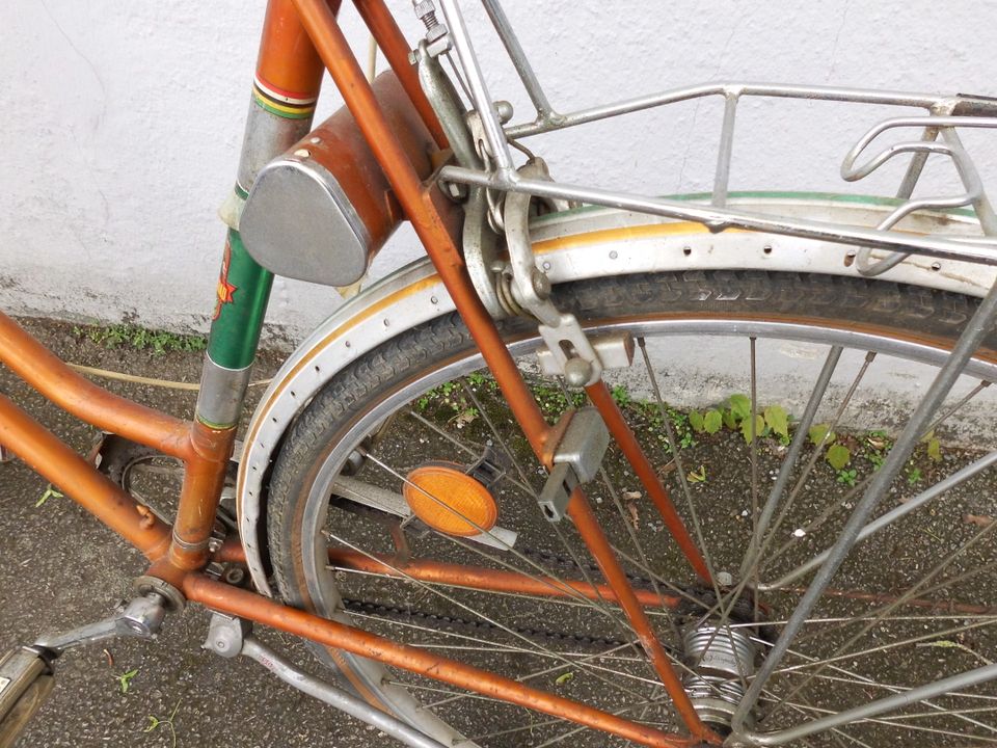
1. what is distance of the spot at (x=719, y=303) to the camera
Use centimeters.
85 cm
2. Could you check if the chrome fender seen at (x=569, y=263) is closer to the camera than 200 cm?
yes
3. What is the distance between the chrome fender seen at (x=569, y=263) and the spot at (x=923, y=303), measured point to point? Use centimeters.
24 cm
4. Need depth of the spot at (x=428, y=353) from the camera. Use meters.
0.92 m
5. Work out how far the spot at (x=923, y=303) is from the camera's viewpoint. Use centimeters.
82 cm
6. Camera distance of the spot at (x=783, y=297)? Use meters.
0.84 m
